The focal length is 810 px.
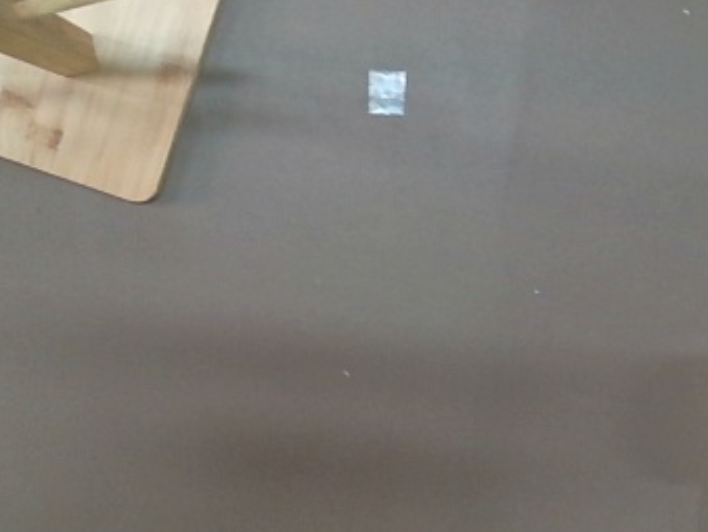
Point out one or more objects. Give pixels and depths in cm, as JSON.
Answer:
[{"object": "rack", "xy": [68, 51], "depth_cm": 49.8}, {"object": "small silvery scrap", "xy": [386, 95], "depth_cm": 55.9}]

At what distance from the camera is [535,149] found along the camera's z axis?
1.842 feet

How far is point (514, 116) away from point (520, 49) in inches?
1.81

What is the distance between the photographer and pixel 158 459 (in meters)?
0.58

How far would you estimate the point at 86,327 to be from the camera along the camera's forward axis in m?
0.57

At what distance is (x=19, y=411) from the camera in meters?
0.58

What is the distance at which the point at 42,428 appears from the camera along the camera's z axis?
1.908 ft

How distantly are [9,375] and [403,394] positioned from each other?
0.906ft

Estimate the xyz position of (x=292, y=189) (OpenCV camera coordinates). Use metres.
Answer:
(-0.042, -0.053, 0.565)

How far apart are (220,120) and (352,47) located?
10.3 cm

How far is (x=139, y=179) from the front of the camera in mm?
559

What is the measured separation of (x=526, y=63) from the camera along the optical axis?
55.6cm

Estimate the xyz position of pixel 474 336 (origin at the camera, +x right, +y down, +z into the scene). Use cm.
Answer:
(8.6, 5.0, 57.4)

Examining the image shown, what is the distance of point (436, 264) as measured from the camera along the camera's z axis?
0.57 m

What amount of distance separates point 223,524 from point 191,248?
0.656 ft
